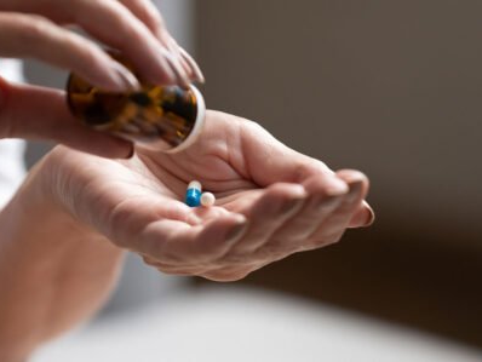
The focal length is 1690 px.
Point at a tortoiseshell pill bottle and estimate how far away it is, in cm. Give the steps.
Position in the image: (141, 113)
Endpoints: (67, 101), (201, 124)
Span in the image = √((201 − 67)² + (124 − 101)²) = 136 px
Real span ≈ 6.8 cm
Depth = focal length × real span / span in the image = 1690 × 6.8 / 136 = 84.5 cm
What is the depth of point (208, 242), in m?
0.807
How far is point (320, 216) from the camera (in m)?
0.809
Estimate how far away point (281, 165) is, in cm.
89.9
